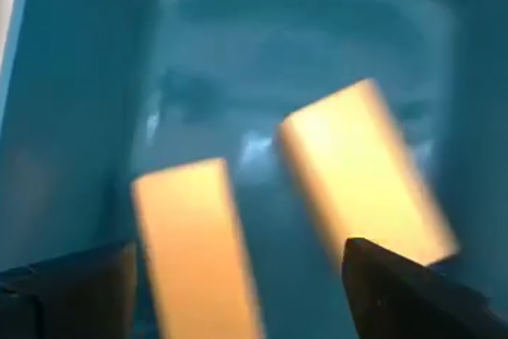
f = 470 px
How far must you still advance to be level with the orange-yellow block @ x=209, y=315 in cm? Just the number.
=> 1.8
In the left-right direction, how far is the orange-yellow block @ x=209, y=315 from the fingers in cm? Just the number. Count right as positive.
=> -0.6
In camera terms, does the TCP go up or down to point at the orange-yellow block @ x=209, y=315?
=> down
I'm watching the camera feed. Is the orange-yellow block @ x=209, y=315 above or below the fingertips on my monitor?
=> below
